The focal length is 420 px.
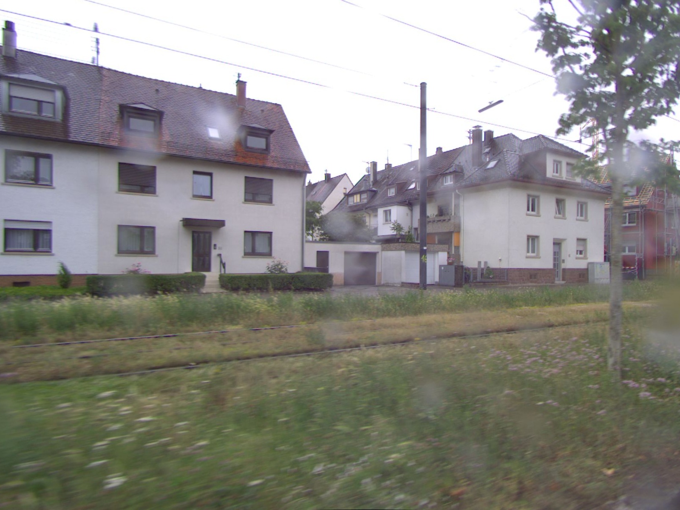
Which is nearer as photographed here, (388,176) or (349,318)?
(349,318)

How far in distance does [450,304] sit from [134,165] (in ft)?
52.3

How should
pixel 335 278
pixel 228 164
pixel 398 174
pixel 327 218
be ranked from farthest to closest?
pixel 398 174, pixel 327 218, pixel 335 278, pixel 228 164

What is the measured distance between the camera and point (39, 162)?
62.5ft

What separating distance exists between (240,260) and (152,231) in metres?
4.33

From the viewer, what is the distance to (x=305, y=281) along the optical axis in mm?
20577

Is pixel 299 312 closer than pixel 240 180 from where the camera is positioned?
Yes

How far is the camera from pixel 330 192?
55112 millimetres

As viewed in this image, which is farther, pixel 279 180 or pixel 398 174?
pixel 398 174

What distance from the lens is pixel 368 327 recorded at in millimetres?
9140

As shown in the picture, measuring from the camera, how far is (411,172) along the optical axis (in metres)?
40.9

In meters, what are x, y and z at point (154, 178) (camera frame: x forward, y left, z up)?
(20.72, 8.82, 3.51)

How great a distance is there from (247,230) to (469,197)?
16199 mm

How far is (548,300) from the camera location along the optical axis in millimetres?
15268

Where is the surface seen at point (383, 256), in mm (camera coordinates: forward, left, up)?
(26985, -2828, -81)

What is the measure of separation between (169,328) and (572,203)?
1192 inches

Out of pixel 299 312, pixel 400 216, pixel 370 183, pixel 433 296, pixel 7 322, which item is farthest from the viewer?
pixel 370 183

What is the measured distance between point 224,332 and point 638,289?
19.2m

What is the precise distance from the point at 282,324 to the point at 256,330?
709mm

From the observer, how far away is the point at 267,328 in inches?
364

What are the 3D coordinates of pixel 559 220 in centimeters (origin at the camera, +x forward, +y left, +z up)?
(2969, -1610, 245)

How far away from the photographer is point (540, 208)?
28.8 m

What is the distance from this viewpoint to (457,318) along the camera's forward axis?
10.7 m
